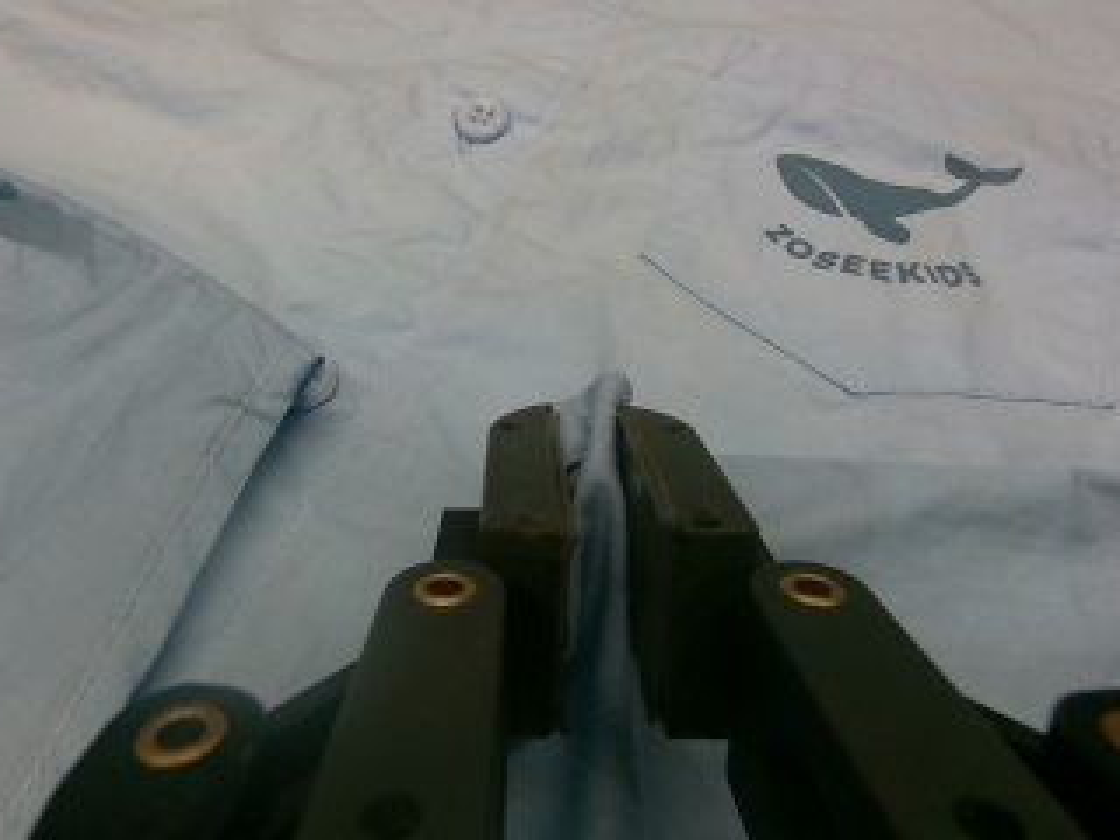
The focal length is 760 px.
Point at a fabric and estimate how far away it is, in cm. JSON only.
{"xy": [36, 390], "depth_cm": 12.6}
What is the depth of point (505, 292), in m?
0.141
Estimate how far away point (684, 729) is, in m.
0.076
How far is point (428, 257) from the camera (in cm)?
14.5
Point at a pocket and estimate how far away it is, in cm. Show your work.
Position in the image: (890, 222)
Edge pixels: (681, 174), (1107, 302)
Size in the image = √((1107 − 681)² + (302 − 174)²) = 445 px
Real size ≈ 8.4 cm
Depth = focal length × real size ÷ size in the image = 760 × 8.4 ÷ 445 = 14.3 cm
